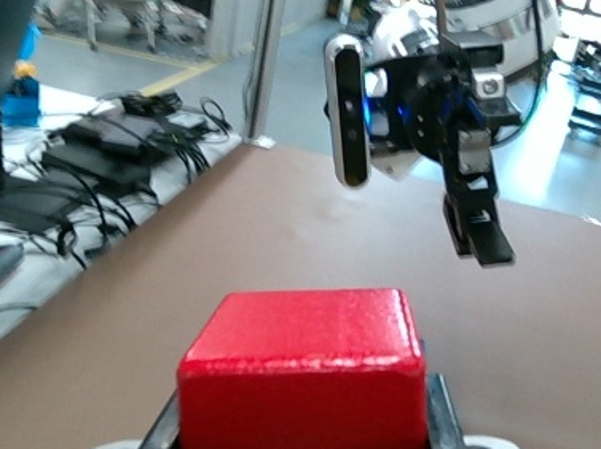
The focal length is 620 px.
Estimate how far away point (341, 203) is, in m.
1.207
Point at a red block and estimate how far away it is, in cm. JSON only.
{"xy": [303, 382], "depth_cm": 12.5}
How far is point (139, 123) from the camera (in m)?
1.234
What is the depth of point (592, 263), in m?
1.165
